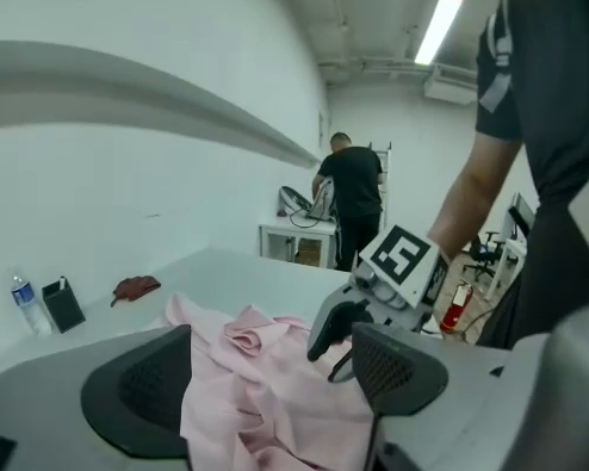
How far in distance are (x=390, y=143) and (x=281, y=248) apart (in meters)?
2.76

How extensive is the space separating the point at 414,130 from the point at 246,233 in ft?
11.47

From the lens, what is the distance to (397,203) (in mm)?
3061

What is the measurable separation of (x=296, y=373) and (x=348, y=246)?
117.3cm

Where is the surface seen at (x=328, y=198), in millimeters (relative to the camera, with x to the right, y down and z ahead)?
(255, -275, 1330)

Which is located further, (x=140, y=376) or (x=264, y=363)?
(x=264, y=363)

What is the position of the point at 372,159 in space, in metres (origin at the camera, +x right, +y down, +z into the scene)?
(0.584, -0.561, 1.249)

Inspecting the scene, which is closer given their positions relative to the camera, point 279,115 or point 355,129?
point 279,115

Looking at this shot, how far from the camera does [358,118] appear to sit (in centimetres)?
296.5

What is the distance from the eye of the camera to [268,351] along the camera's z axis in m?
0.31

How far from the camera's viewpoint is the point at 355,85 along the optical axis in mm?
2817

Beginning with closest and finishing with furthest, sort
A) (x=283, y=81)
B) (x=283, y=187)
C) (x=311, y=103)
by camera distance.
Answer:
(x=283, y=81)
(x=283, y=187)
(x=311, y=103)

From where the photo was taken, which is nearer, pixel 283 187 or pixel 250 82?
pixel 250 82

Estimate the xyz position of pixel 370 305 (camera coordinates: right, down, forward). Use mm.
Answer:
(92, 83, 201)

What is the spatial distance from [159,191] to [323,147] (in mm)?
2820

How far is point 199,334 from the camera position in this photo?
1.063ft

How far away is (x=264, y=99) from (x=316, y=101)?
1.70 meters

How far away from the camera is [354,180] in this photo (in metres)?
1.25

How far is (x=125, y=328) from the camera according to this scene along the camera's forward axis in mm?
305

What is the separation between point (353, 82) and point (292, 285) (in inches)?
156.16

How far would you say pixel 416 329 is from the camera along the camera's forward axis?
160 millimetres

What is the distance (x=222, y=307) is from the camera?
453mm

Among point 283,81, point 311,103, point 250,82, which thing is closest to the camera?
point 250,82
